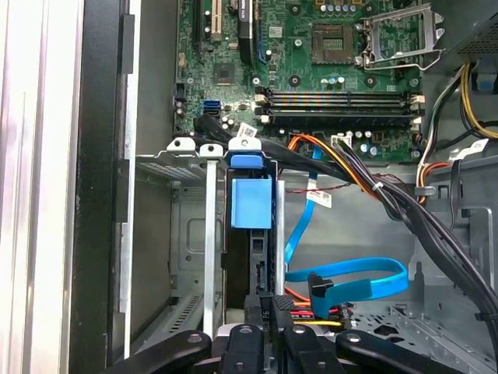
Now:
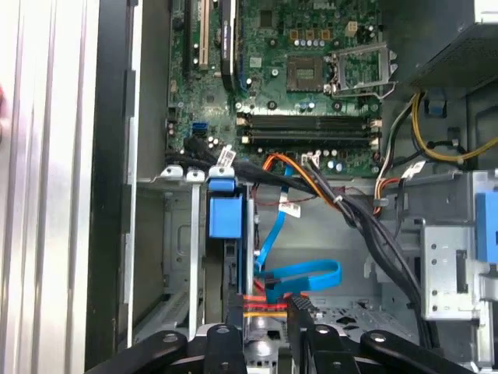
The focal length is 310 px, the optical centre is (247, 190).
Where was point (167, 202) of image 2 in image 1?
[175, 192]
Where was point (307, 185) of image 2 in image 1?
[341, 170]
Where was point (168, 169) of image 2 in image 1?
[176, 141]
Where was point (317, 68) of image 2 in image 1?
[347, 38]
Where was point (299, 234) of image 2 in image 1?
[325, 229]
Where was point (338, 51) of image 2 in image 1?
[371, 18]
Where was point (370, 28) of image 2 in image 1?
out of view
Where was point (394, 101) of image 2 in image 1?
[437, 76]
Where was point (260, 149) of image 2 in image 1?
[282, 131]
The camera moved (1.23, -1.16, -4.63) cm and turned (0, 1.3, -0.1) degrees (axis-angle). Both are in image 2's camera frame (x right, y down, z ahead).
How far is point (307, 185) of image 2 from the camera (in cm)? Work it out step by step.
Same point in image 1: (341, 170)
Lens distortion: small
Corrected for the turn = (341, 170) rotated by (0, -1.3, 0.1) degrees = (333, 170)
Parallax in x = 333 - 307 = 26 px
Pixels from centre = 333 - 247 = 86 px
Depth = (focal length * move right - pixels from centre * move ahead) / parallax = (310 * 1.23 - 86 * (-4.63)) / 26 = (381.3 - (-398.18)) / 26 = 779.48 / 26 = 30.0 cm
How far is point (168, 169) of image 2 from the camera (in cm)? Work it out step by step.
Same point in image 1: (176, 141)
Lens distortion: small
Corrected for the turn = (176, 141) rotated by (0, -1.3, 0.1) degrees = (169, 141)
Parallax in y = 141 - 169 = -28 px
Pixels from centre = 141 - 190 = -49 px
Depth = (focal length * move down - pixels from centre * move ahead) / parallax = (310 * (-1.16) - (-49) * (-4.63)) / (-28) = (-359.6 - 226.87) / (-28) = -586.47 / (-28) = 20.9 cm
